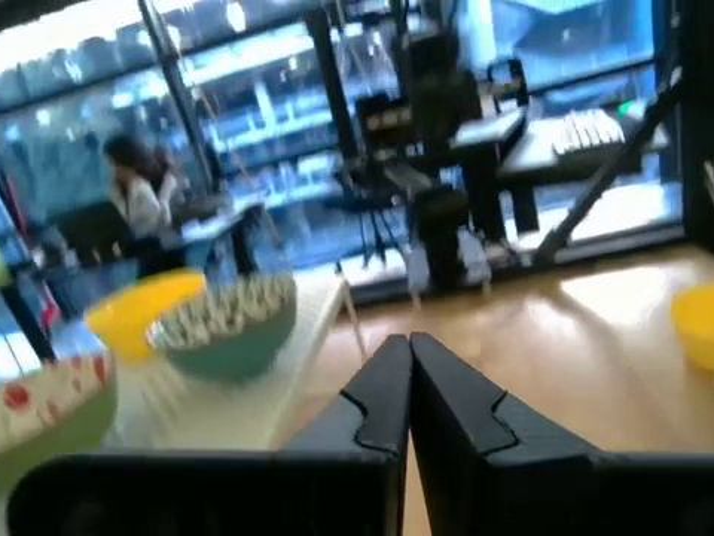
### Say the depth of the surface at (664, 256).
0.68m

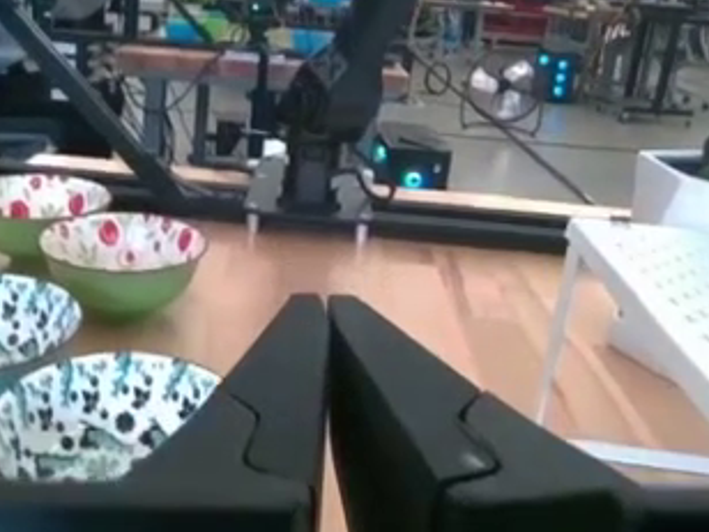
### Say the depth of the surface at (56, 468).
0.37m

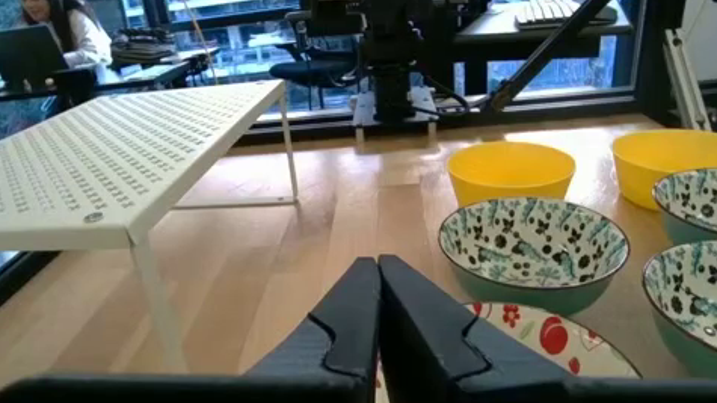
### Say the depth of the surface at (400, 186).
0.59m

